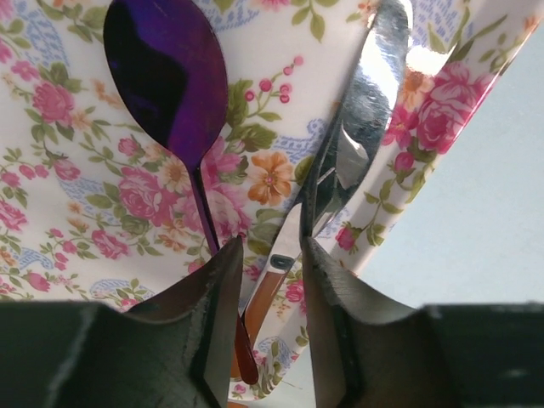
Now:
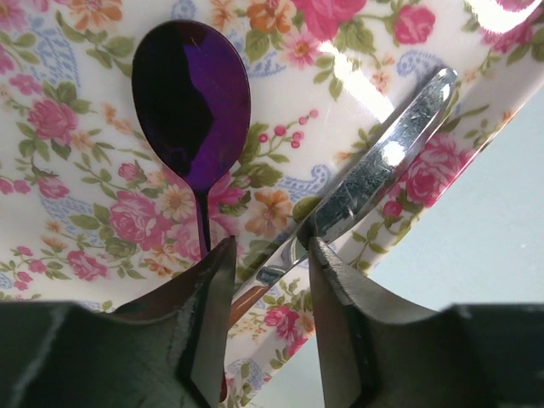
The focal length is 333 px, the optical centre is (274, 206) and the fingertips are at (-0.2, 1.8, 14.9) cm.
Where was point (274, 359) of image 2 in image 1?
[299, 336]
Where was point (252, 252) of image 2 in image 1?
[259, 222]
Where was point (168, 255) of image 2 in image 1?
[179, 230]
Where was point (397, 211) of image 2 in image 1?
[409, 163]
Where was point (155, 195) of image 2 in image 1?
[156, 168]
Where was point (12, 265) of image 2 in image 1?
[49, 247]
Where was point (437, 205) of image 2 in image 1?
[454, 147]
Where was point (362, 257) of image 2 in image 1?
[376, 220]
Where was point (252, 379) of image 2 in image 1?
[281, 357]
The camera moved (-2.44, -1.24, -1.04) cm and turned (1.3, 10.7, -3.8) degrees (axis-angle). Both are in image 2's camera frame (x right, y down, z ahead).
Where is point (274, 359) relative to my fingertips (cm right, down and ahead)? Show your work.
Same point in image 1: (299, 336)
Lens distortion: small
Without the rotation = (299, 336) rotated by (-1.3, -10.7, 3.8) degrees = (227, 345)
Shift in x = 227 - 274 = -47 px
Pixels from centre = 227 - 274 = -47 px
Depth = (focal length · move right - pixels from centre · move ahead) / shift = (333 · (-2.44) - (-47) · (-1.04)) / (-47) = (-812.52 - 48.88) / (-47) = -861.4 / (-47) = 18.3 cm
Right of the camera = (x - centre x) · depth / focal length = (274 - 274) · 18.3 / 333 = 0.0 cm
Down from the camera = (y - centre y) · depth / focal length = (359 - 206) · 18.3 / 333 = 8.4 cm
Offset = (right, down, depth) - fingertips = (0.0, 8.4, 18.3) - (-0.2, 1.8, 14.9) = (0.2, 6.6, 3.4) cm
Would the fingertips close on that exact spot? no
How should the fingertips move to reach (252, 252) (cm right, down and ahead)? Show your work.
Same point in image 1: (259, 222)
Lens distortion: small
Without the rotation = (259, 222) rotated by (-1.3, -10.7, 3.8) degrees = (194, 227)
Shift in x = 194 - 252 = -58 px
Pixels from centre = 194 - 274 = -80 px
Depth = (focal length · move right - pixels from centre · move ahead) / shift = (333 · (-2.44) - (-80) · (-1.04)) / (-58) = (-812.52 - 83.2) / (-58) = -895.72 / (-58) = 15.4 cm
Right of the camera = (x - centre x) · depth / focal length = (252 - 274) · 15.4 / 333 = -1.0 cm
Down from the camera = (y - centre y) · depth / focal length = (252 - 206) · 15.4 / 333 = 2.1 cm
Offset = (right, down, depth) - fingertips = (-1.0, 2.1, 15.4) - (-0.2, 1.8, 14.9) = (-0.8, 0.3, 0.5) cm
Would the fingertips close on that exact spot? yes
